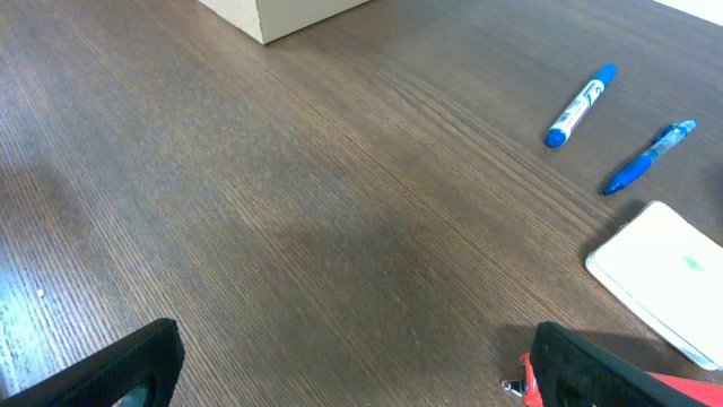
Prompt: Which of these is nearer to the robot's fingertips: the blue marker seen at (560, 130) or the notepad seen at (656, 265)?
Options: the notepad | the blue marker
Response: the notepad

